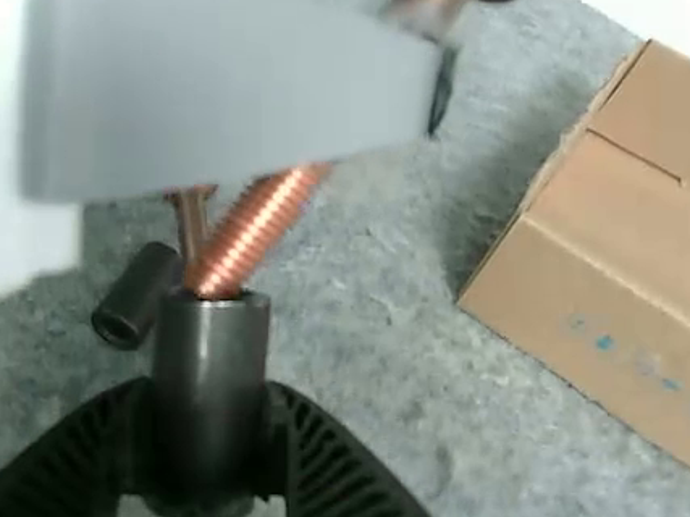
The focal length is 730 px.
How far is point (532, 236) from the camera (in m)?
0.23
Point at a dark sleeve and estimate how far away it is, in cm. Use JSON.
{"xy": [212, 346], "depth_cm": 11.6}
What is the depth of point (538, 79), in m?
0.38
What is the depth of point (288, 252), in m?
0.27
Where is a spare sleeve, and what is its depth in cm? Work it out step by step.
Location: (131, 307)
Endpoints: (107, 343), (171, 248)
Apparent size = sqrt((171 - 107)^2 + (343 - 248)^2) = 115 px
Actual size: about 3.9 cm
Distance from the camera = focal length * actual size / apparent size = 730 * 3.9 / 115 = 24.8 cm
